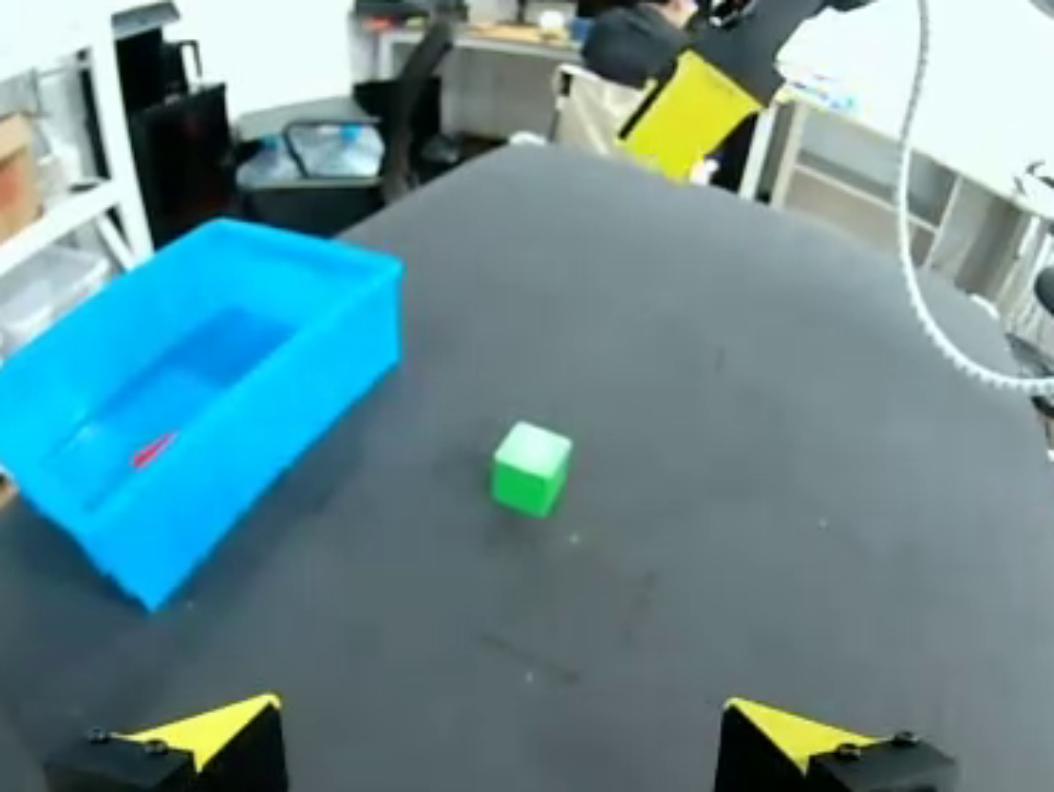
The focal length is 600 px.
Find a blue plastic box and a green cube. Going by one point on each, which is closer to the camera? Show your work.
Blue plastic box: pixel (143, 423), depth: about 32.3 cm
Green cube: pixel (536, 457), depth: about 28.8 cm
Comparison: 28.8 < 32.3
Answer: green cube
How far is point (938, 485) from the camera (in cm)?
34.2
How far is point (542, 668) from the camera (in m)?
0.247
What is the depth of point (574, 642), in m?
0.256
